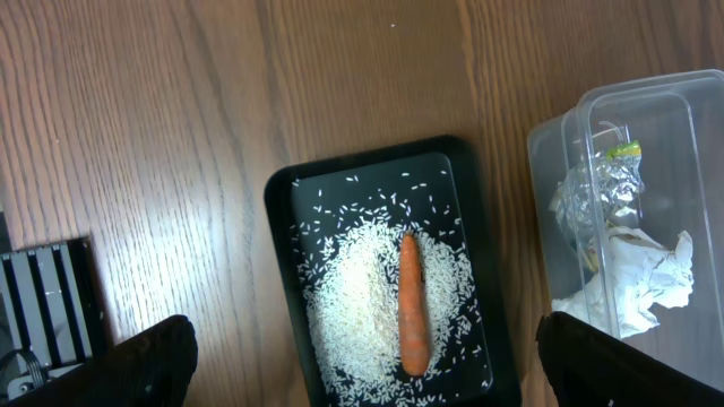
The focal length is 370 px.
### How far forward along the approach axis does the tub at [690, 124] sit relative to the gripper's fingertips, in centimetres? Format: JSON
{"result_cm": 24.9}

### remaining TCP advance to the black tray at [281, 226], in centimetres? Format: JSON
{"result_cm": 23.1}

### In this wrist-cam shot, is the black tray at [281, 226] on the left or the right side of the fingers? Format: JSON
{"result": "left"}

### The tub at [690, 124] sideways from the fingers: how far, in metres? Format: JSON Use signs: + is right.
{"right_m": 0.287}

